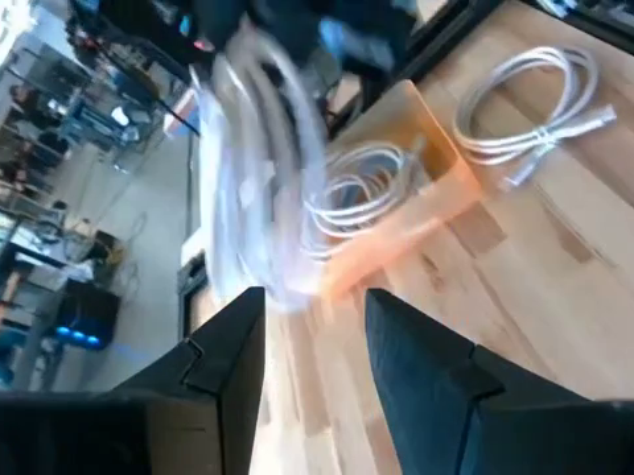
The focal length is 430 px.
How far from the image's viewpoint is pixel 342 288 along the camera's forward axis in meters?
0.554

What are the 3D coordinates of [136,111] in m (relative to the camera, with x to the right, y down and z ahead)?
(-2.284, -1.600, 5.246)

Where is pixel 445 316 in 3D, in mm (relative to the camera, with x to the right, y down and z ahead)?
(129, 79, 442)

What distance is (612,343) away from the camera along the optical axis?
33.6 centimetres

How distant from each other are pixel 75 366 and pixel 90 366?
25.2 centimetres

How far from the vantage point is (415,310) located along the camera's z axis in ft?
0.304

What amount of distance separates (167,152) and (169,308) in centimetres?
236.4

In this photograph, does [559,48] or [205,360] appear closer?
[205,360]

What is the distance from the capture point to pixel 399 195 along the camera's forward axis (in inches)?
18.62

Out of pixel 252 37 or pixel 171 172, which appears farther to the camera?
pixel 171 172

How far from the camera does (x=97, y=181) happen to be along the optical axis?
17.287ft

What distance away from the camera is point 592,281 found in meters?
0.364

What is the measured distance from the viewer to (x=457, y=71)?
0.600 meters

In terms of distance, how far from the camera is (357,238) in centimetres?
48.5

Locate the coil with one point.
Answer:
[267, 198]

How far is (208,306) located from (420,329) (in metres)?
0.753

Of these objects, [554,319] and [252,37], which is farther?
[554,319]
